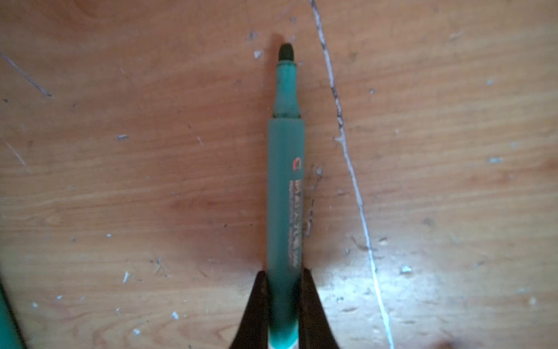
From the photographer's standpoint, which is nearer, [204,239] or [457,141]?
[457,141]

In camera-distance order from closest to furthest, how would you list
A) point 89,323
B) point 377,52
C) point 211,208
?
1. point 377,52
2. point 211,208
3. point 89,323

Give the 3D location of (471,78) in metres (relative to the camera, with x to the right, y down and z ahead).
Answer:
(0.075, -0.035, 0.077)

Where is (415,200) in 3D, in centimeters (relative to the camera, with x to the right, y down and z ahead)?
(5.9, 1.1, 8.8)

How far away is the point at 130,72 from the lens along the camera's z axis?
3.56 inches

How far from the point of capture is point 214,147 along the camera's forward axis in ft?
0.305

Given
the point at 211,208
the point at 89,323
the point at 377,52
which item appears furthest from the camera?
the point at 89,323

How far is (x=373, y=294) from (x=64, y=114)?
0.169 metres

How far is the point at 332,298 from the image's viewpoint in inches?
3.98

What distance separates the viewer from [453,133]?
0.266 feet

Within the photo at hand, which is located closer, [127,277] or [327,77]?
[327,77]

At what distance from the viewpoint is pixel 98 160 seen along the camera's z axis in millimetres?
100

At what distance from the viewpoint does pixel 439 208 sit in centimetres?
8.7

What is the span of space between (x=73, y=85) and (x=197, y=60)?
0.206 ft

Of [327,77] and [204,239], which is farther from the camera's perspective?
[204,239]

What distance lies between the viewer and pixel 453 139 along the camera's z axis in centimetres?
8.2

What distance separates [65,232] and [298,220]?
0.126 m

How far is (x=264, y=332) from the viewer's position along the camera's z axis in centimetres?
6.8

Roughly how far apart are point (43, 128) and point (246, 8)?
0.114 metres

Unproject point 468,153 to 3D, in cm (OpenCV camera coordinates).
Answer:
(7.8, -0.8, 8.2)

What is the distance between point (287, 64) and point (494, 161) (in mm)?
91

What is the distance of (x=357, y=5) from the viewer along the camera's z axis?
0.249 ft
